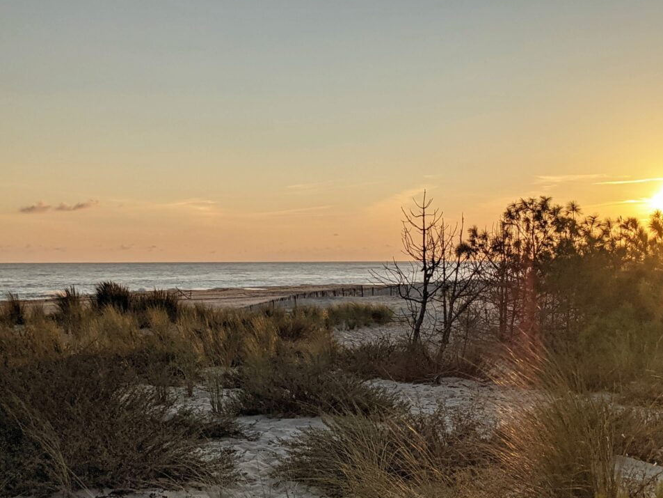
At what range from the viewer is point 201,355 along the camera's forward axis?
10882mm

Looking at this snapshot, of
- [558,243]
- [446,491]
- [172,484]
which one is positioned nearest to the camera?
[446,491]

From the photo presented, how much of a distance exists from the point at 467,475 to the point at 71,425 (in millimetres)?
3003

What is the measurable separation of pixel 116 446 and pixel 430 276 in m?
7.67

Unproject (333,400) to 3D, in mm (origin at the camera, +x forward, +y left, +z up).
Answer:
(7179, -24, -1721)

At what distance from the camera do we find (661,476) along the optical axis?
4.43m

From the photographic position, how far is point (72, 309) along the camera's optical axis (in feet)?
51.6

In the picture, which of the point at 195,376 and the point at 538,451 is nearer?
the point at 538,451

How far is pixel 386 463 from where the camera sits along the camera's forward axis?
435 cm

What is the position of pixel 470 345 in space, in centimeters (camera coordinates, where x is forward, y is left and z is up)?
(1114, -246, -171)

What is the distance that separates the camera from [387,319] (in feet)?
76.1

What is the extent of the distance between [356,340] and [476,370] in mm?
6650

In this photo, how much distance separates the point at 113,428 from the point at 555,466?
10.7 feet

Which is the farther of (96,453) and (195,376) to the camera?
(195,376)

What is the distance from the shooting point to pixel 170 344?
11362 mm

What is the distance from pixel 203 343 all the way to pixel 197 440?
21.2ft

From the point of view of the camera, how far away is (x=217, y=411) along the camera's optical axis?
7.14 m

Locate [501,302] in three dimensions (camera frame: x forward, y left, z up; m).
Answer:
(11.50, -3.10, -0.98)

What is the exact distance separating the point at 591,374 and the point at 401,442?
198 inches

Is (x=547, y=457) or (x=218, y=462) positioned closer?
(x=547, y=457)

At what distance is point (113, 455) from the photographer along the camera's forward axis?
473cm

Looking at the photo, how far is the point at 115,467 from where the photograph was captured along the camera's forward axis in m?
4.71

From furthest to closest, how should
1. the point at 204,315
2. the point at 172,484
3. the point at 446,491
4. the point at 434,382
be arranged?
the point at 204,315
the point at 434,382
the point at 172,484
the point at 446,491
